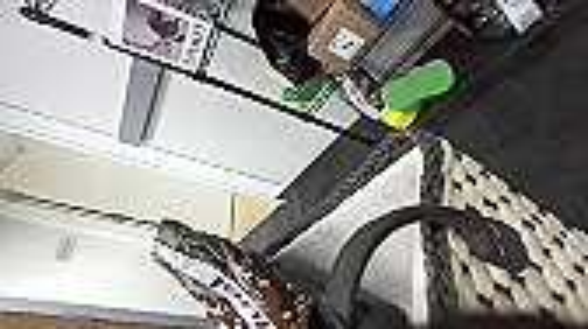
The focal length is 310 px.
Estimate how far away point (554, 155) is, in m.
0.903
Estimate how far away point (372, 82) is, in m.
1.155
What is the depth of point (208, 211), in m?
2.891
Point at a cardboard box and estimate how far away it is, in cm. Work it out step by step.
Position in the image: (344, 29)
Endpoints: (323, 22), (359, 50)
Apparent size = sqrt((359 - 323)^2 + (50 - 22)^2) = 46 px
Physical size ≈ 13.0 cm
Depth = focal length * physical size / apparent size = 310 * 13.0 / 46 = 87.6 cm
